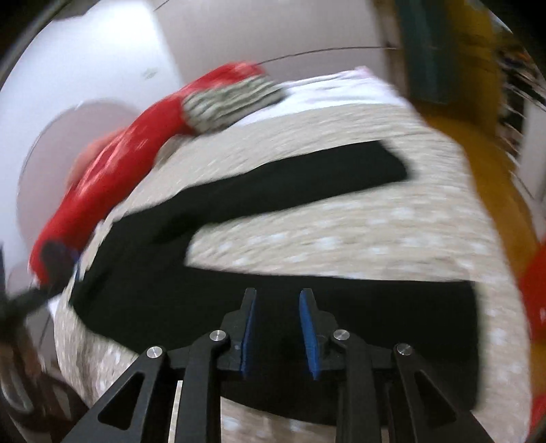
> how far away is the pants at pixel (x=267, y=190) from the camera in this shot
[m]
0.28m
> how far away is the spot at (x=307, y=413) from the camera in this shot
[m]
0.11m
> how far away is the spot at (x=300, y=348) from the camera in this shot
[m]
0.14m
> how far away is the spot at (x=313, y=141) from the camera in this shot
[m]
0.37m
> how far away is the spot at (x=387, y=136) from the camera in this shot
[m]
0.31m
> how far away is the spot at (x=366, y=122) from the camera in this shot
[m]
0.36m
